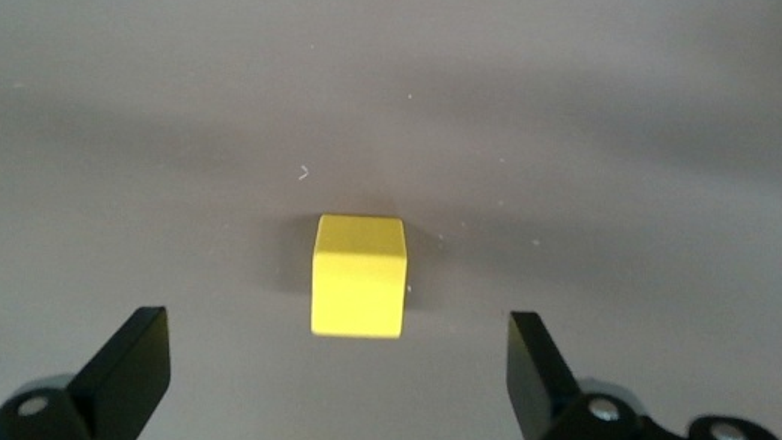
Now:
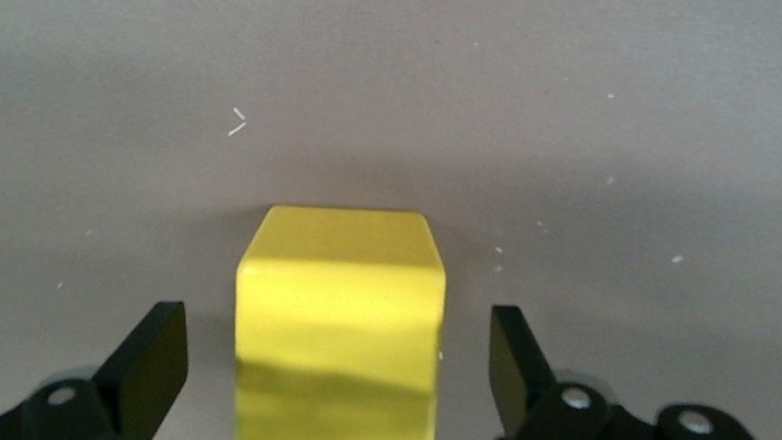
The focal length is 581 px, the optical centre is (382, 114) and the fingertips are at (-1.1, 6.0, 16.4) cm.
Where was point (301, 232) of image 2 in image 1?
[339, 233]
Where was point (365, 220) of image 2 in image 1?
[370, 224]
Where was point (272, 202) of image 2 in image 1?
[322, 212]
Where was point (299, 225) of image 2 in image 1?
[338, 228]
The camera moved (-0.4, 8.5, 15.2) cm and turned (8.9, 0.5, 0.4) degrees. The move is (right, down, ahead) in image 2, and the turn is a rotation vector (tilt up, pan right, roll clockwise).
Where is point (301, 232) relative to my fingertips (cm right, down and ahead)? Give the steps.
In image 1: (339, 233)
Lens distortion: small
Corrected for the turn = (339, 233) rotated by (-8.9, -0.5, -0.4) degrees = (333, 331)
Shift in y = 331 - 232 = 99 px
Pixels from centre = 331 - 114 = 217 px
Depth = (focal length * move down - pixels from centre * move ahead) / shift = (581 * 8.5 - 217 * 15.2) / 99 = (4938.5 - 3298.4) / 99 = 1640.1 / 99 = 16.6 cm
Right of the camera = (x - centre x) * depth / focal length = (301 - 382) * 16.6 / 581 = -2.3 cm
Down from the camera = (y - centre y) * depth / focal length = (232 - 114) * 16.6 / 581 = 3.4 cm
From the fingertips = (right, down, depth) - fingertips = (-2.3, 3.4, 16.6) - (-1.1, 6.0, 16.4) = (-1.2, -2.6, 0.2) cm
Would closing now pinch that exact spot? no
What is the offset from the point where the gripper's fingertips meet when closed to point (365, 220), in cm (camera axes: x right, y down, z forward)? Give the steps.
In image 1: (370, 224)
Lens distortion: small
Corrected for the turn = (370, 224) rotated by (-8.9, -0.5, -0.4) degrees = (365, 321)
Shift in y = 321 - 220 = 101 px
Pixels from centre = 321 - 114 = 207 px
Depth = (focal length * move down - pixels from centre * move ahead) / shift = (581 * 8.5 - 207 * 15.2) / 101 = (4938.5 - 3146.4) / 101 = 1792.1 / 101 = 17.7 cm
Right of the camera = (x - centre x) * depth / focal length = (365 - 382) * 17.7 / 581 = -0.5 cm
Down from the camera = (y - centre y) * depth / focal length = (220 - 114) * 17.7 / 581 = 3.2 cm
From the fingertips = (right, down, depth) - fingertips = (-0.5, 3.2, 17.7) - (-1.1, 6.0, 16.4) = (0.6, -2.8, 1.3) cm
Would closing now pinch that exact spot? no
